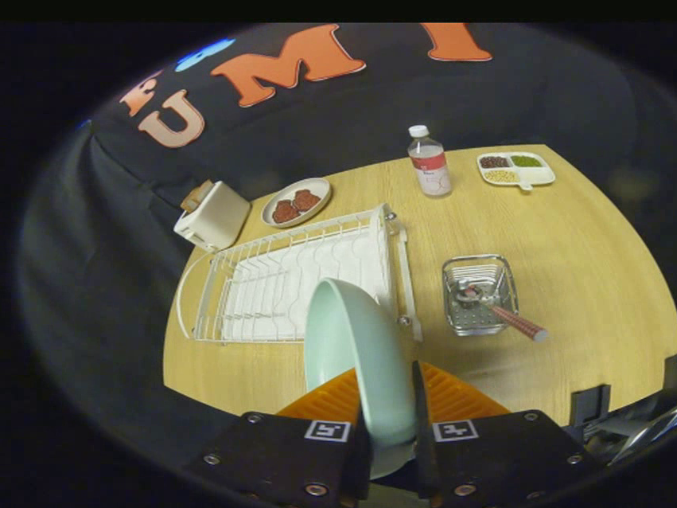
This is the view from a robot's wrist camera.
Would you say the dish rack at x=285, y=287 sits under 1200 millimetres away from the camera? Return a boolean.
True
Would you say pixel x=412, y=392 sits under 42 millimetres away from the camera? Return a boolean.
False
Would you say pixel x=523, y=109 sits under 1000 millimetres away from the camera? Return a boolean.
True
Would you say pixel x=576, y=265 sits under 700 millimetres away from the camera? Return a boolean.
True
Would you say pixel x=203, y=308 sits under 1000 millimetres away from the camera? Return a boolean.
True
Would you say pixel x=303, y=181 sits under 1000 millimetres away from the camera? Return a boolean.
True
